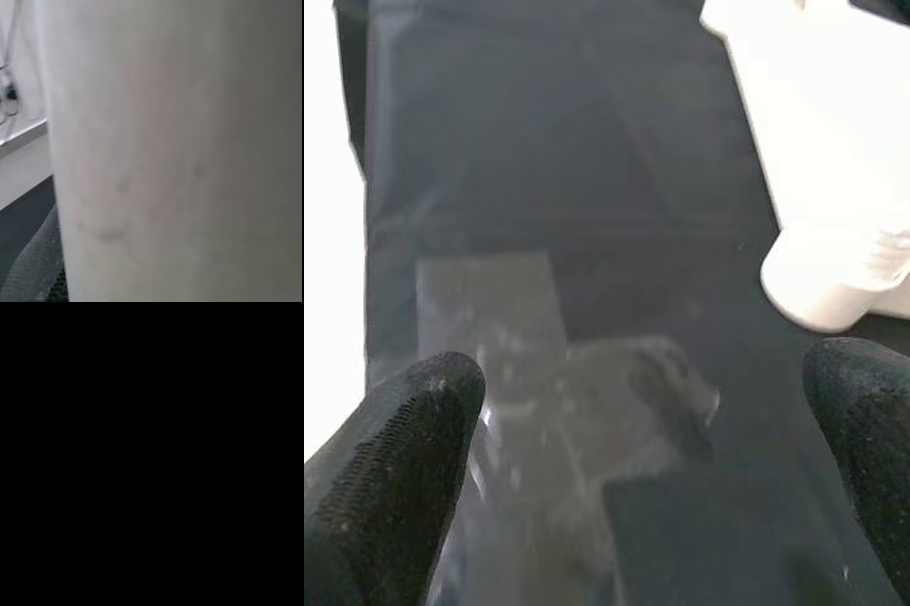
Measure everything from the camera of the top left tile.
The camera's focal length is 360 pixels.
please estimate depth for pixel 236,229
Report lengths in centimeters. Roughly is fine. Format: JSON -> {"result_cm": 5}
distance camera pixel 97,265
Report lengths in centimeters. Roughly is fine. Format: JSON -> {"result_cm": 6}
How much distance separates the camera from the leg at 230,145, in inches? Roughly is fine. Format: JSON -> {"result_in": 2}
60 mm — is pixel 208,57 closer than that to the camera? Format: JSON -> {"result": true}
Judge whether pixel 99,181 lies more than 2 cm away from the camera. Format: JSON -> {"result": true}
